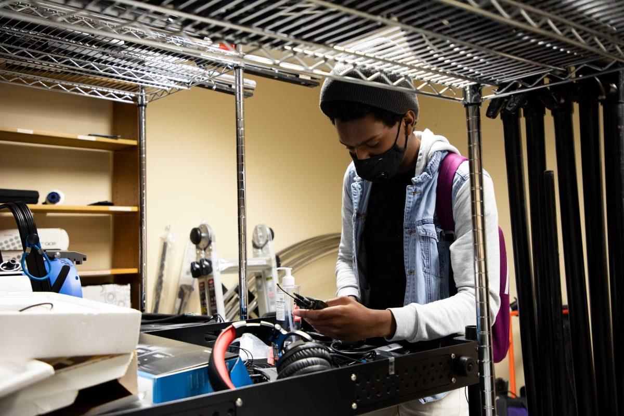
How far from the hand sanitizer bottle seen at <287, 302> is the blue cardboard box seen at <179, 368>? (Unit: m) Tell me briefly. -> 0.38 m
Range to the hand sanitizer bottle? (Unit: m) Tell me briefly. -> 1.63 m or so.
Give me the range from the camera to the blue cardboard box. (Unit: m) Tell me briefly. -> About 1.29 m.
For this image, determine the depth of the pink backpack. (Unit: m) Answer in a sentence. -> I'd estimate 1.79 m.
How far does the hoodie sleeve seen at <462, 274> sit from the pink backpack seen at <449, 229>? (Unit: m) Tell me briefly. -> 0.14 m
